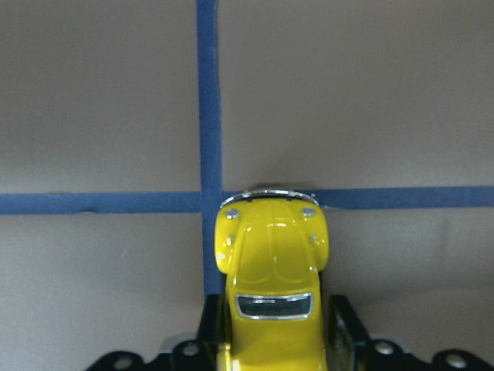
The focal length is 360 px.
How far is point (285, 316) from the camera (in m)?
0.132
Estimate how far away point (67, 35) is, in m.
0.163
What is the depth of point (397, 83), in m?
0.163
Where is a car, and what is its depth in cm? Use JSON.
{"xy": [272, 263], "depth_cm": 13.9}
